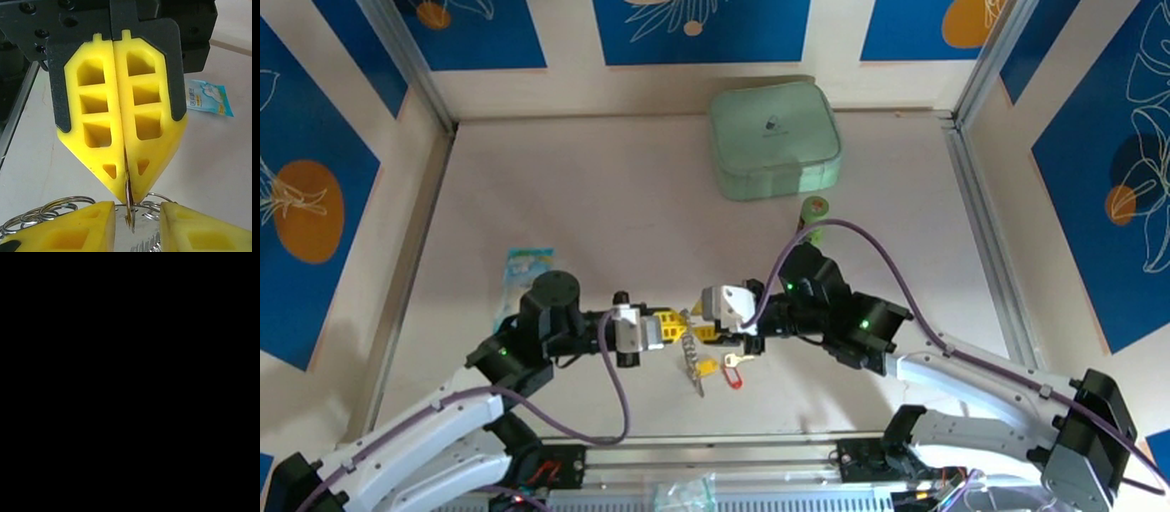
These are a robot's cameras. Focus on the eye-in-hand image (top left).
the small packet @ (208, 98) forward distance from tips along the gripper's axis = 38.6 centimeters
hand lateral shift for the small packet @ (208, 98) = right: 13.3 centimeters
